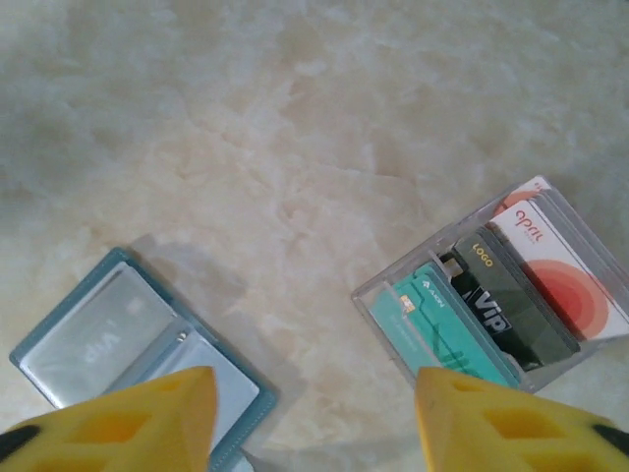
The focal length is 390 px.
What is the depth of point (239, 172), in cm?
29.6
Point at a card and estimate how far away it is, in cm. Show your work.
Position in the image: (551, 263)
Endpoints: (509, 208), (610, 337)
Size in pixels = √((610 − 509)² + (337 − 208)²) = 164 px
True size ≈ 8.7 cm
Distance = focal length × true size / size in pixels = 390 × 8.7 / 164 = 20.7 cm
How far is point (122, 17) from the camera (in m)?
0.324
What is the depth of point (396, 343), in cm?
25.7
